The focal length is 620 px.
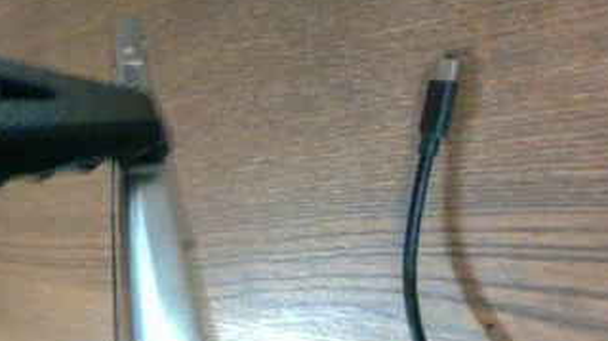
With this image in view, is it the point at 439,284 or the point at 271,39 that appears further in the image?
the point at 271,39

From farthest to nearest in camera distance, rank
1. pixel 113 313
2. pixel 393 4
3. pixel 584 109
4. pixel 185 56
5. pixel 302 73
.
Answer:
pixel 113 313 → pixel 185 56 → pixel 302 73 → pixel 393 4 → pixel 584 109

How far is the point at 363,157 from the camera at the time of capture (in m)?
0.24

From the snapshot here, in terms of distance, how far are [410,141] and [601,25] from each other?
0.07m

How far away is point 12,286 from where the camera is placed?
424mm

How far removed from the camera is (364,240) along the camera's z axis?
24.4 centimetres

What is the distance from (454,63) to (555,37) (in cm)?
3.0

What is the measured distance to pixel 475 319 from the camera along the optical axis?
223 millimetres

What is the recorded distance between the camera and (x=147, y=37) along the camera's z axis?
0.984ft

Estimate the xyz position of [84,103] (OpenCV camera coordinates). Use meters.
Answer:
(-0.030, -0.009, 0.082)

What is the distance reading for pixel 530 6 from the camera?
198 mm

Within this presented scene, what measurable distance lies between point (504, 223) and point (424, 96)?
4.9 cm

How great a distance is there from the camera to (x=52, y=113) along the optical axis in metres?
0.08

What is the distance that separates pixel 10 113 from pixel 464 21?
0.17 meters

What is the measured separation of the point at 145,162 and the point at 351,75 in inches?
6.14

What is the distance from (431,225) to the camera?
8.93 inches

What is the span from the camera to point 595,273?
0.653 feet

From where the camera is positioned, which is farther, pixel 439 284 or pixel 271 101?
pixel 271 101

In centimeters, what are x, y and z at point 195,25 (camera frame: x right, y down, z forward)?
(-5.0, -6.6, 28.0)

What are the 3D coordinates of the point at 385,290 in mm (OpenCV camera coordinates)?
(30, 46, 242)

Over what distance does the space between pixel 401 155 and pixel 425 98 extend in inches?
0.97

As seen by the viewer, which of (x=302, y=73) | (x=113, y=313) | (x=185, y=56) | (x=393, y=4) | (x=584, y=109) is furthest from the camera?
(x=113, y=313)

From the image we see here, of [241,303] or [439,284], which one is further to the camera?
[241,303]
